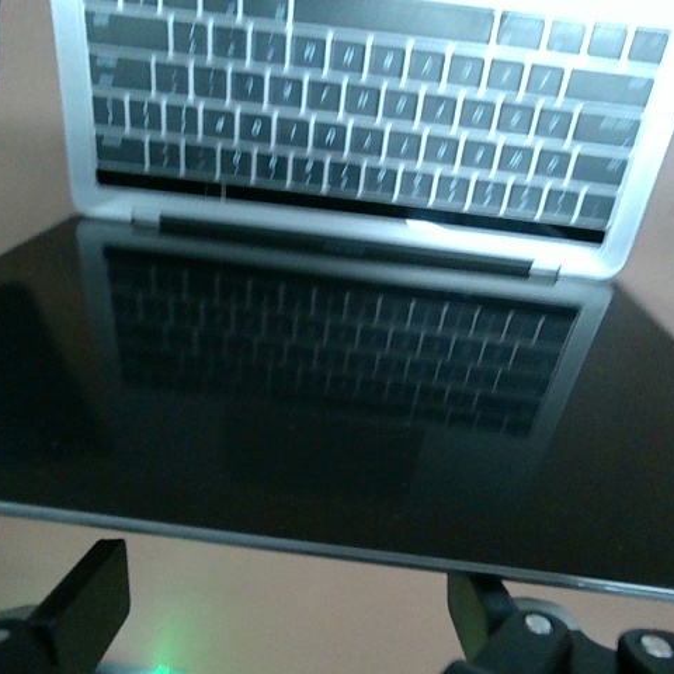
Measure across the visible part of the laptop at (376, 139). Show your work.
Actual span ≈ 30.5 cm
Edges: (66, 139), (669, 139)
Span in pixels = 669 - 66 = 603 px
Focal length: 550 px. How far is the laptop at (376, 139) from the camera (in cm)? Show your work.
Distance = focal length · actual span / span in pixels = 550 · 30.5 / 603 = 27.8 cm
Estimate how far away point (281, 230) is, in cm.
29.7
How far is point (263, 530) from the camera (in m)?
0.127
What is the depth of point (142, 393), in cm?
16.9
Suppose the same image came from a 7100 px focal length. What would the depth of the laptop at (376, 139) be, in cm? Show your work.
Distance = focal length · actual span / span in pixels = 7100 · 30.5 / 603 = 359.1 cm
